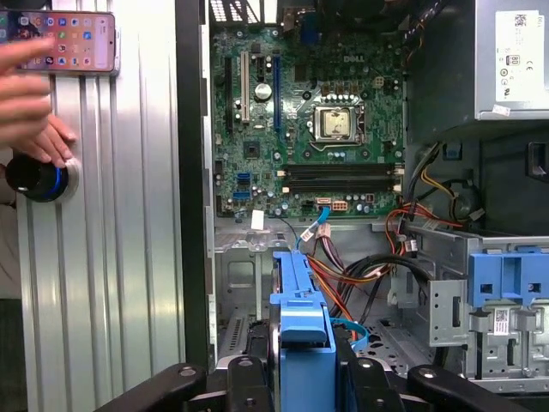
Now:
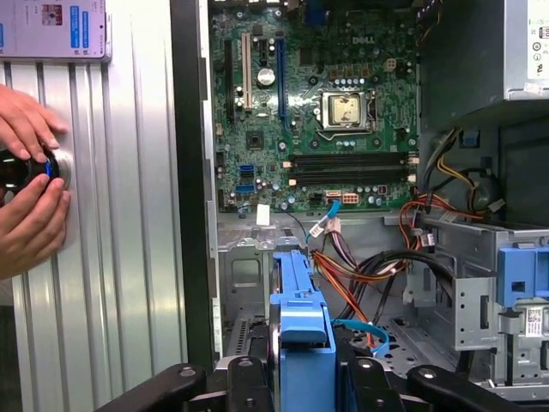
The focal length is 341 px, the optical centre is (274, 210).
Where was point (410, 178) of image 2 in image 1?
[396, 187]
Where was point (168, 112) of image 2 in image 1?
[171, 123]
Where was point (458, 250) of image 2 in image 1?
[437, 255]
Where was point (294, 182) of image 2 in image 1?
[287, 189]
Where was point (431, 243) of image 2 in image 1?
[413, 248]
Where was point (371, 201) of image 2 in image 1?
[359, 208]
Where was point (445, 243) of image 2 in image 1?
[426, 248]
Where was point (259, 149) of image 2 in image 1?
[255, 159]
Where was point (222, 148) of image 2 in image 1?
[221, 157]
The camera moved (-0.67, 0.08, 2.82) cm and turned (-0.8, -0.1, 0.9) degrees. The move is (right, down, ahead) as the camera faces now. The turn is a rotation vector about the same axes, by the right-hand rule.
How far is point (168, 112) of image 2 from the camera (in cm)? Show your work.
In image 1: (171, 123)
Lens distortion: small
Without the rotation = (171, 123) rotated by (0.8, 0.1, -0.9) degrees = (170, 120)
Shift in y = 120 - 112 = 8 px, too small to triangulate
Depth ≈ 42.1 cm
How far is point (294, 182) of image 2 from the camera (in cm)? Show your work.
In image 1: (287, 189)
Lens distortion: small
Without the rotation = (287, 189) rotated by (0.8, 0.1, -0.9) degrees = (287, 184)
Shift in x = 287 - 294 = -7 px, too small to triangulate
Depth ≈ 39.1 cm
